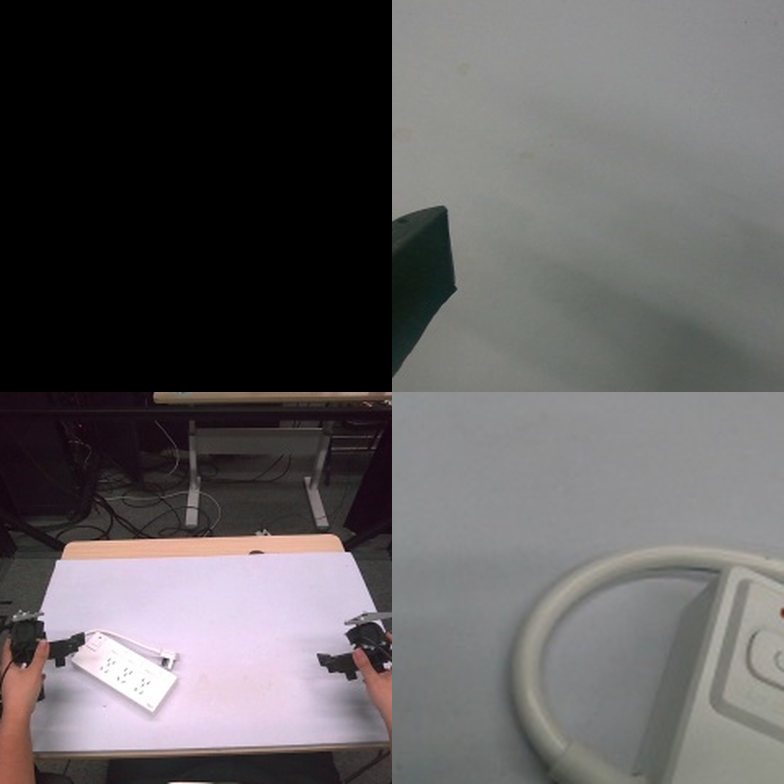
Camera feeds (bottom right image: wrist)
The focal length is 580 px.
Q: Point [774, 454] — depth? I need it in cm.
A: 21.6cm.
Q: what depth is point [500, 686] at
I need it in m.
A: 0.148m.
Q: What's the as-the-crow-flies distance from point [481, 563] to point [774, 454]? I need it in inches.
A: 4.7in.
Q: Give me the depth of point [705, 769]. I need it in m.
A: 0.124m.
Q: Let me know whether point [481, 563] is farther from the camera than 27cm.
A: No.
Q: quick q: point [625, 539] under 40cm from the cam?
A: Yes.
